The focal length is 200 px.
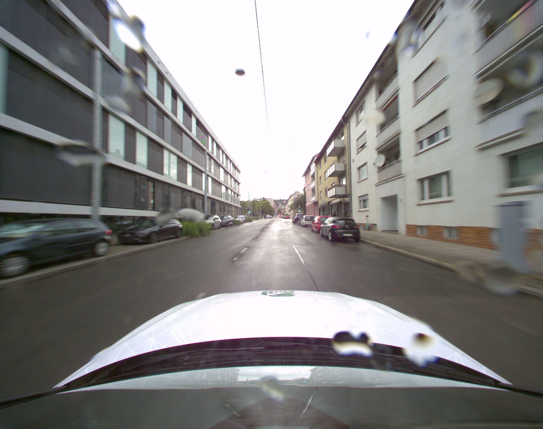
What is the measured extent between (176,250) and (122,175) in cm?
1046

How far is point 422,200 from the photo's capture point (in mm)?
11323

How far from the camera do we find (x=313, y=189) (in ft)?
137

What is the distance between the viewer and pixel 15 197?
9163mm

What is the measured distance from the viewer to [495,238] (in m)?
5.06

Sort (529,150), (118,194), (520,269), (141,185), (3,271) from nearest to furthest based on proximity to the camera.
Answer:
1. (520,269)
2. (3,271)
3. (529,150)
4. (118,194)
5. (141,185)

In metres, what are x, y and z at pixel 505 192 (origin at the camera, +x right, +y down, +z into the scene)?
(7.93, -0.71, 6.99)

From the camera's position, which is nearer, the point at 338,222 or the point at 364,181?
the point at 338,222

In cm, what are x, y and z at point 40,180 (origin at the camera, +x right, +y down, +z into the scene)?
(-1172, -162, 1015)

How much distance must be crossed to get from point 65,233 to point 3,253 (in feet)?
5.99

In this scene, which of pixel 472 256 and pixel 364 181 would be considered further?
pixel 364 181

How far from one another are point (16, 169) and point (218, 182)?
31559 mm

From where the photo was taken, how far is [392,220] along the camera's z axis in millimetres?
15151

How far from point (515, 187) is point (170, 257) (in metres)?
12.2

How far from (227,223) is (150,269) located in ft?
69.9

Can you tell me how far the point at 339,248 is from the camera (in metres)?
9.43

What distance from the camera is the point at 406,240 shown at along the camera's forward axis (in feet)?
34.2

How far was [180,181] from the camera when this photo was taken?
24838 millimetres

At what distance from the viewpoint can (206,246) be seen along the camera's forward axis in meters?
10.3

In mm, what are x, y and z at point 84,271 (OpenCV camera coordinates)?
(-5535, 1672, 5887)

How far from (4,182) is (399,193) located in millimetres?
19961

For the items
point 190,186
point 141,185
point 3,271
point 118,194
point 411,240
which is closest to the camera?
point 3,271

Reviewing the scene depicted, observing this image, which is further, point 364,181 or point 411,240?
point 364,181
